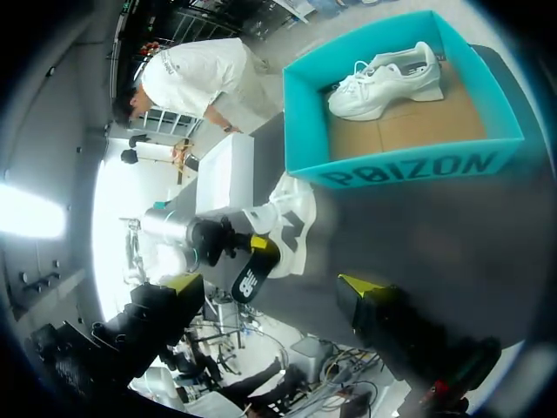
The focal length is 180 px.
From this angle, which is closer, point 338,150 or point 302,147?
point 302,147

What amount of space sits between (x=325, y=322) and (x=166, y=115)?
5.24 meters

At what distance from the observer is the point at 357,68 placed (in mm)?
308

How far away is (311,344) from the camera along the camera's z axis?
105.3cm

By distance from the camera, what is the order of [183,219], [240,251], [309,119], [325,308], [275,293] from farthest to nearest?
[240,251], [275,293], [183,219], [325,308], [309,119]

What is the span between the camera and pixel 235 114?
8.447 feet

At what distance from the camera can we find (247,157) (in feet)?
2.19

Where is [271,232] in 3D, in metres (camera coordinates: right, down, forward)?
(-0.004, 0.052, 0.422)

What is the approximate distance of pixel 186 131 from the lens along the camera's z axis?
4.39 meters

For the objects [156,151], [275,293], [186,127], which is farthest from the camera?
[186,127]

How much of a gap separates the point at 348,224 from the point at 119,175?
16.317 feet

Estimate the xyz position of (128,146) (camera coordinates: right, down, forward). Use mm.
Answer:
(-3761, -1653, 3486)

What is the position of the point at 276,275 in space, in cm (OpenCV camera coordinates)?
(0.9, 16.4, 44.2)

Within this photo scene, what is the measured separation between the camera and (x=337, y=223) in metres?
0.41

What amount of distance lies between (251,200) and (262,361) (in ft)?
7.32

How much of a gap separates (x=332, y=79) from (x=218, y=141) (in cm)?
291.8

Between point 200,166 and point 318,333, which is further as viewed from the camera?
point 200,166

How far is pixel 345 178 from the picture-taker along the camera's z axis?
317 millimetres

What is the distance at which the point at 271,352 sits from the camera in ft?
5.39

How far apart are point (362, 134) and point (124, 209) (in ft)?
15.70

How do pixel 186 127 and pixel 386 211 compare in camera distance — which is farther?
pixel 186 127

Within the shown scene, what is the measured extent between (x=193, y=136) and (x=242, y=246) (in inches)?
193.35

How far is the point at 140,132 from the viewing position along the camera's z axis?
364.4cm
